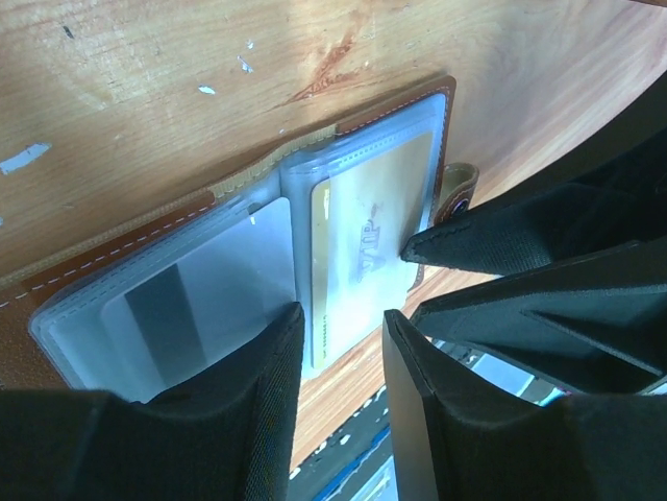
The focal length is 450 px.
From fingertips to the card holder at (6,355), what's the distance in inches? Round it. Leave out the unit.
4

